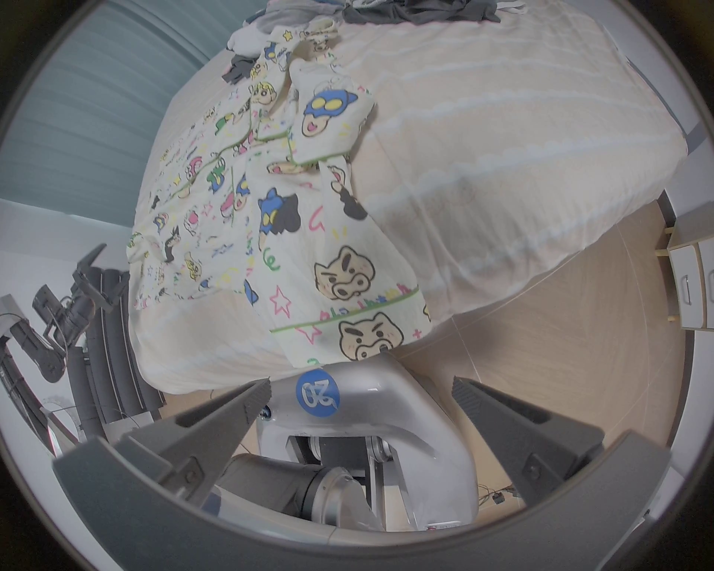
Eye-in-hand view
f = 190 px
i need the depth for point 395,419
[A] 0.152 m
[B] 0.299 m
=> [B] 0.299 m
What distance separates point 282,273 from the camera?
[A] 0.159 m
[B] 0.090 m
=> [A] 0.159 m
Compute the norm of the vector from point 395,419 to point 282,403.
[A] 0.107 m
[B] 0.158 m
[C] 0.234 m
=> [C] 0.234 m
Kindly provide the distance between point 427,254 and point 345,227.
[A] 0.143 m
[B] 0.650 m
[C] 0.067 m
[D] 0.305 m
=> [C] 0.067 m
Judging from the image, how far is point 366,236 from point 434,413?
[A] 0.130 m
[B] 0.349 m
[C] 0.080 m
[D] 0.213 m
=> [B] 0.349 m
depth of point 282,403
[A] 0.249 m
[B] 0.357 m
=> [B] 0.357 m
At what distance from the camera does point 434,413 appear?
[A] 2.004 m
[B] 0.571 m
[C] 0.305 m
[D] 1.070 m
=> [C] 0.305 m
distance from camera to point 345,227?
[A] 0.228 m
[B] 0.140 m
=> [B] 0.140 m
